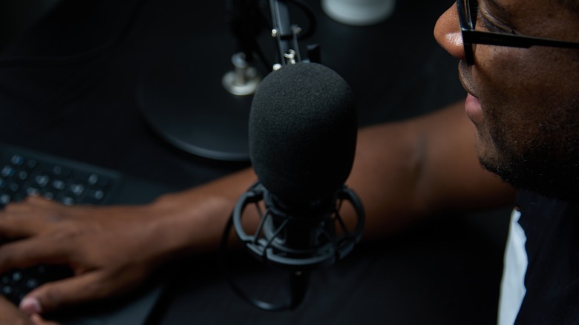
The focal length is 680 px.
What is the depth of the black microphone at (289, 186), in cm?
47.1
